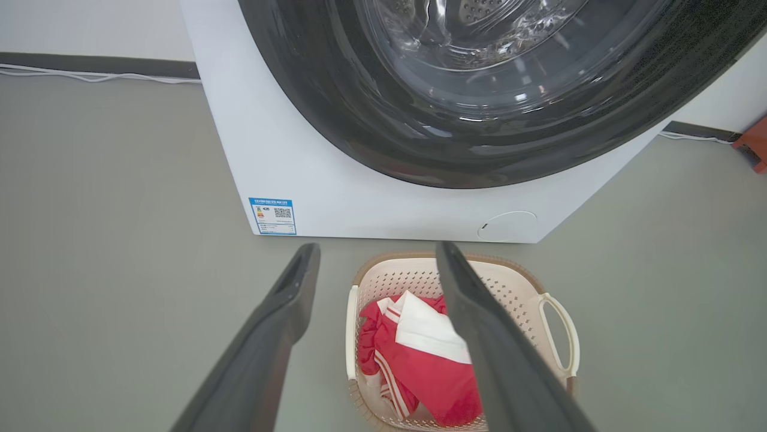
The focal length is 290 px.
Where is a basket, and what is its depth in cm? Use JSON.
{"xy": [398, 272], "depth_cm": 46.0}
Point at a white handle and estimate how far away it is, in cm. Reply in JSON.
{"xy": [352, 291], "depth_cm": 38.2}
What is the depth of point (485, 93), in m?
0.356
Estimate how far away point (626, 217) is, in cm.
76.1
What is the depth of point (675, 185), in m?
0.884
